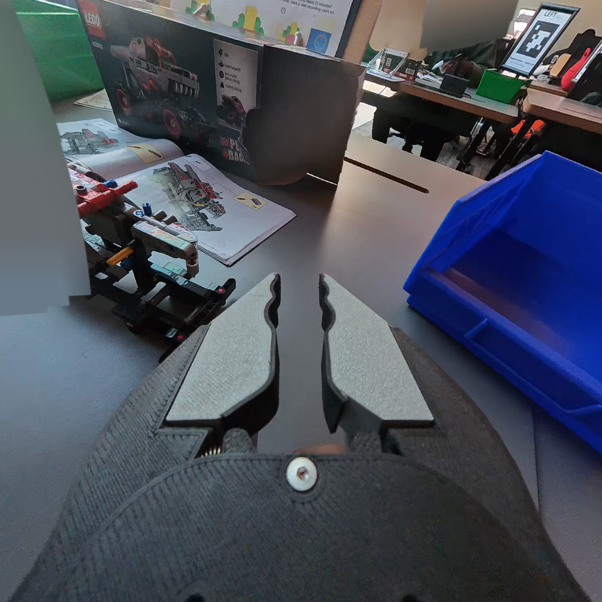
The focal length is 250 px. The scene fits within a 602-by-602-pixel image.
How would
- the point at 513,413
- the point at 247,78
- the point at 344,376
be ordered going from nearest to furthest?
the point at 344,376 → the point at 513,413 → the point at 247,78

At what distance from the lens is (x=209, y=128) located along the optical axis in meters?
0.333

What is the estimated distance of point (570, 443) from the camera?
0.186 m

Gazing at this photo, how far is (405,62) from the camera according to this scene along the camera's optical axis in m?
1.347

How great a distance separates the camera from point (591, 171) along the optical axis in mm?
297

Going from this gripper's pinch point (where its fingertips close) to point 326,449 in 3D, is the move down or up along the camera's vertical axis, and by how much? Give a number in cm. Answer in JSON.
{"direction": "down", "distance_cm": 10.7}

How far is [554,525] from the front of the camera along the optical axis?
0.152 meters

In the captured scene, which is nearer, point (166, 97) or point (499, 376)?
point (499, 376)

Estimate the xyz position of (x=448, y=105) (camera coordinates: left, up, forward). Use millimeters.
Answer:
(-721, 954, 1234)

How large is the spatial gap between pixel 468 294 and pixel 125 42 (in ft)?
1.561

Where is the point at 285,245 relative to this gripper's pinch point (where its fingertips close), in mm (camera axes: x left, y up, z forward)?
(17, 48, 129)

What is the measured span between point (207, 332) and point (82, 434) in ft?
0.403

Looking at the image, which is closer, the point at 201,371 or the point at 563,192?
the point at 201,371

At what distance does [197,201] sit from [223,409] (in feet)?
0.983

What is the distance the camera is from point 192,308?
0.682 feet

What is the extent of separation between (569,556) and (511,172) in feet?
0.941

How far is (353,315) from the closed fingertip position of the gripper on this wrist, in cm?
5.9

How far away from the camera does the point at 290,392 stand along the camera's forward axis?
177 mm

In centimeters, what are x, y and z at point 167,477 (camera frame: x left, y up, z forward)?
(2.6, -3.4, 4.9)

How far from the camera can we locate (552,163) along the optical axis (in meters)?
0.315

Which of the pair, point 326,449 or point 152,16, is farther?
point 152,16

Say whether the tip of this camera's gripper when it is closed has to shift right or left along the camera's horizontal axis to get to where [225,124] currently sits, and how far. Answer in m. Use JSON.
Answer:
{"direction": "left", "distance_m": 0.095}

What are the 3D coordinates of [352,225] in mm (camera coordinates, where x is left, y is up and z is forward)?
(-67, 98, 328)

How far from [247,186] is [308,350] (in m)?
0.261

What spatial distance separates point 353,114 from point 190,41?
0.195 metres

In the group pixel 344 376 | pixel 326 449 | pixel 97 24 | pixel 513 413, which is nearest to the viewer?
pixel 344 376

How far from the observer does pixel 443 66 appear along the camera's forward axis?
152.8cm
